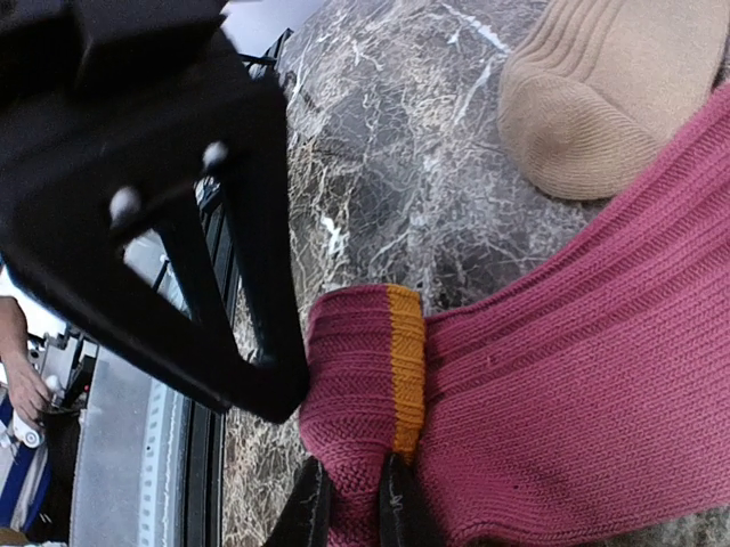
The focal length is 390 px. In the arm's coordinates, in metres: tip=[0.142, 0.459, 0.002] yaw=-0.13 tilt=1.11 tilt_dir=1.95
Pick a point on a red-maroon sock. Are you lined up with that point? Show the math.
Red-maroon sock: at (570, 376)
Going straight down, the gripper lands at: (355, 472)
Error right in the picture ≈ 0.055 m
Error up in the picture ≈ 0.018 m
Picture right, in the arm's axes = (cos(yaw), sin(yaw)) = (cos(-0.13), sin(-0.13)) = (0.992, -0.130)
Picture up, in the arm's axes = (-sin(yaw), cos(yaw)) = (0.130, 0.992)
Move = error right * picture right + error up * picture up = 0.055 * (0.992, -0.130) + 0.018 * (0.130, 0.992) = (0.057, 0.011) m
New position = tip + move = (0.142, 0.459) + (0.057, 0.011) = (0.199, 0.470) m
Length of the move = sqrt(0.057^2 + 0.011^2) = 0.058 m
Lined up (within 0.02 m)? 0.058 >= 0.02, so no
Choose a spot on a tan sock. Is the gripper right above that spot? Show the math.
Tan sock: at (605, 103)
Going straight down, the gripper lands at: (355, 472)
Error right in the picture ≈ 0.083 m
Error up in the picture ≈ 0.079 m
Picture right, in the arm's axes = (cos(yaw), sin(yaw)) = (cos(-0.13), sin(-0.13)) = (0.992, -0.130)
Picture up, in the arm's axes = (-sin(yaw), cos(yaw)) = (0.130, 0.992)
Move = error right * picture right + error up * picture up = 0.083 * (0.992, -0.130) + 0.079 * (0.130, 0.992) = (0.093, 0.068) m
New position = tip + move = (0.142, 0.459) + (0.093, 0.068) = (0.235, 0.527) m
Length of the move = sqrt(0.093^2 + 0.068^2) = 0.115 m
Lined up (within 0.02 m)? 0.115 >= 0.02, so no
